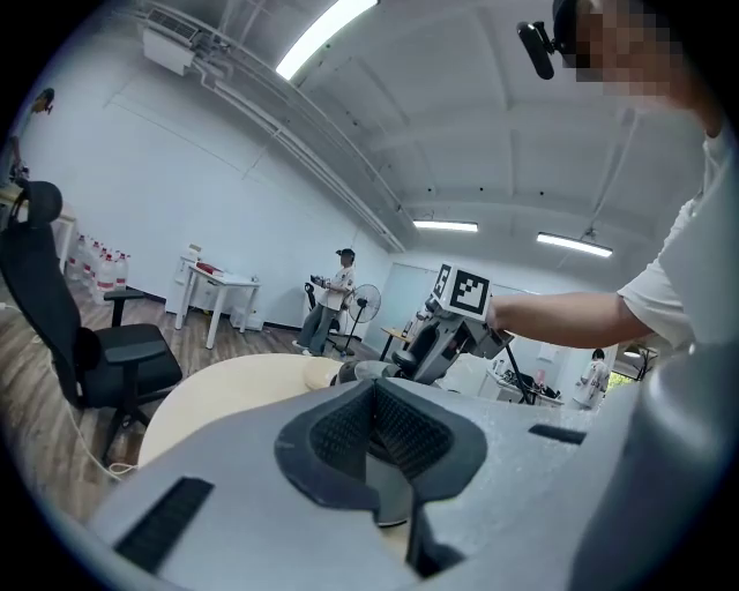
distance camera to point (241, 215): 214.0 cm
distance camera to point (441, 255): 410.3 cm
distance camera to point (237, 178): 191.5 cm
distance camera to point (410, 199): 370.2 cm
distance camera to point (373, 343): 449.0 cm
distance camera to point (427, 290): 407.5 cm
